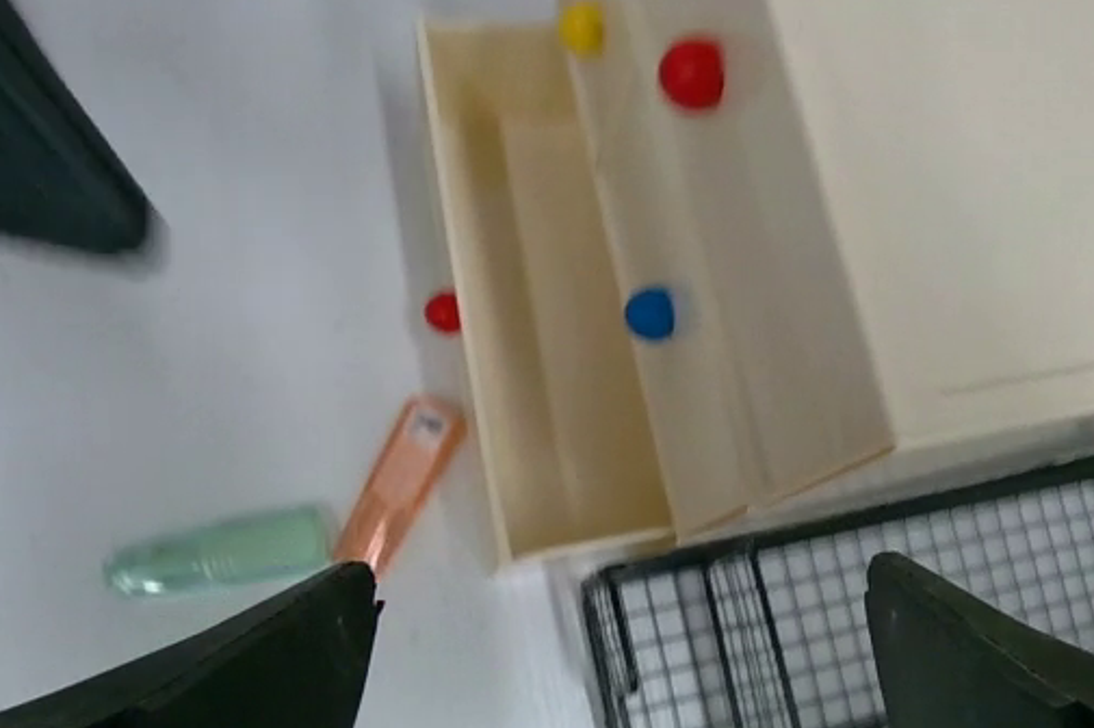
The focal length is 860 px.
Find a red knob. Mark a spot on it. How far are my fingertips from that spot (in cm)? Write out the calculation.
Where the fingertips would meet: at (619, 578), depth ≈ 14.9 cm
Red knob: at (692, 66), depth ≈ 21.7 cm
Ahead = object depth − fingertip depth = 21.7 − 14.9 = 6.8 cm
Right of the fingertips ≈ 1.6 cm
Down from the fingertips ≈ -12.1 cm
Distance = √(ahead² + right² + down²) = √(6.8² + 1.6² + (-12.1)²) = 14.0 cm
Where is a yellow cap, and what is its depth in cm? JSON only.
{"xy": [581, 22], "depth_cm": 30.5}
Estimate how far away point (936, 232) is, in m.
0.182
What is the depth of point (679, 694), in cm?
38.8
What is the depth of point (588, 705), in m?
0.379
